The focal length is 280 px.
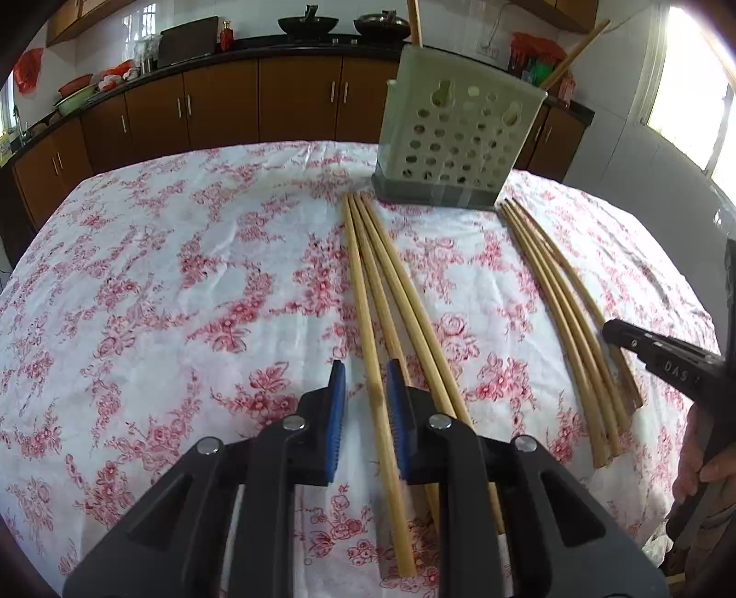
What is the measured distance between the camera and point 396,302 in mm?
170

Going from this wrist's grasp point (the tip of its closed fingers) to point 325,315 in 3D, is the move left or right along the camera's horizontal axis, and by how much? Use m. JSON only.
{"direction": "left", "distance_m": 0.023}

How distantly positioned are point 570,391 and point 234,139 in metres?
1.513

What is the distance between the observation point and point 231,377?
127 millimetres

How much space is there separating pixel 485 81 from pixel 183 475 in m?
0.274

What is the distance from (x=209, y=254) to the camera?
0.177m

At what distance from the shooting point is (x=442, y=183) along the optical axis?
0.237 m

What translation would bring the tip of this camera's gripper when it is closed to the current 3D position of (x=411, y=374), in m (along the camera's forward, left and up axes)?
(0.013, -0.024, -0.004)

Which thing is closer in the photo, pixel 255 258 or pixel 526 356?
pixel 526 356

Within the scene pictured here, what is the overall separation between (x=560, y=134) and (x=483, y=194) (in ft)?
5.611

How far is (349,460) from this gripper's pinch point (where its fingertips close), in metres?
0.042

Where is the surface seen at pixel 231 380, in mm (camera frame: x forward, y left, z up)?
(126, 68, -40)

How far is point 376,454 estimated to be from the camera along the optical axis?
11.4 centimetres

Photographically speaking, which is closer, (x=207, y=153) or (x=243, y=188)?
(x=243, y=188)

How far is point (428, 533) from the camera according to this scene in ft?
0.297

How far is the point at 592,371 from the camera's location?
15.1cm

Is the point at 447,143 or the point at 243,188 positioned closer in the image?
the point at 447,143

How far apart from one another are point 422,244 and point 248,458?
0.614ft

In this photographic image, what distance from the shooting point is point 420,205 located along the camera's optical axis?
25.1 centimetres

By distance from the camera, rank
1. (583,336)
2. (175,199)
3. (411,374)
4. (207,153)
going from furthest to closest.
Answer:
(207,153) > (175,199) > (583,336) > (411,374)

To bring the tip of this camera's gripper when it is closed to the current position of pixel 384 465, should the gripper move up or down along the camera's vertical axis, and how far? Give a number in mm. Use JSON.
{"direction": "down", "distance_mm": 38}

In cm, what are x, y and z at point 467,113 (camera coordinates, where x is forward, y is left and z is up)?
(18.0, -8.0, 14.9)

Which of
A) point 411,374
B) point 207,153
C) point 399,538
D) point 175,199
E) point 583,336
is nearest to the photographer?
point 399,538

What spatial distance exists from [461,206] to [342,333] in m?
0.186

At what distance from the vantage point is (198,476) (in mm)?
50

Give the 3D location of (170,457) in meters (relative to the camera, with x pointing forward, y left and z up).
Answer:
(0.094, 0.092, -0.074)

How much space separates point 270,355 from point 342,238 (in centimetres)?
10.4
